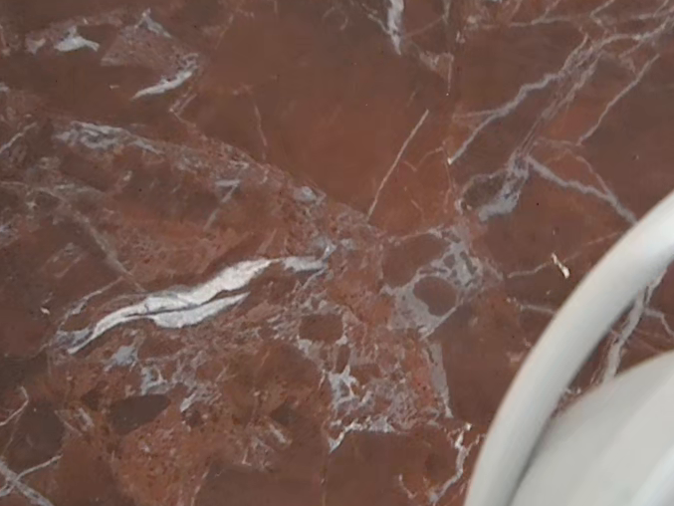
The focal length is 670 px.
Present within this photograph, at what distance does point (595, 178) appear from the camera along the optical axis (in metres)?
0.302

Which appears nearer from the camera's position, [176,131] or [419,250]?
[419,250]

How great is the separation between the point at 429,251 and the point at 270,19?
150mm

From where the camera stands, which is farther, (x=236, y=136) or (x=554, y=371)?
(x=236, y=136)

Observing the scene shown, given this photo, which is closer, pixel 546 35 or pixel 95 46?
pixel 546 35

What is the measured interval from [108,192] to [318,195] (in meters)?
0.108

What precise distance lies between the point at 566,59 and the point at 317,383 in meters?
0.191

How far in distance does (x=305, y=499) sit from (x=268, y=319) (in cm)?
7.7

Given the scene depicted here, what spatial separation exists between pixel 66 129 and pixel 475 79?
0.214 metres

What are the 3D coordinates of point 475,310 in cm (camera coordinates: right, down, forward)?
(6.5, 2.4, 30.3)

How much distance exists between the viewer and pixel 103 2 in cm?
39.5

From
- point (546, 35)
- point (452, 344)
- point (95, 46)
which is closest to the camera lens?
point (452, 344)

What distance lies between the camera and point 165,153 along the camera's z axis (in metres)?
0.363

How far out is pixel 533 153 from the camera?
0.313 metres

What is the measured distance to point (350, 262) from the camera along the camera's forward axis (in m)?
0.324

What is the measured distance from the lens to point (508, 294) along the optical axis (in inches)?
11.83

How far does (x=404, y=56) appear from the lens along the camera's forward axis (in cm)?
34.2

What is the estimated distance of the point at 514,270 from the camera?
0.302 metres

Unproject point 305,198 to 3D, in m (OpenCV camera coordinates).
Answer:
(-0.012, -0.025, 0.337)

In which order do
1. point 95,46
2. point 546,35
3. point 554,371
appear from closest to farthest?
point 554,371
point 546,35
point 95,46

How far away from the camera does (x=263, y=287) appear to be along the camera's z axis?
13.07 inches

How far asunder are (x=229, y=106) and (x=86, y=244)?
94 millimetres

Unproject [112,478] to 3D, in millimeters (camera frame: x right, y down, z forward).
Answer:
(-94, 92, 328)
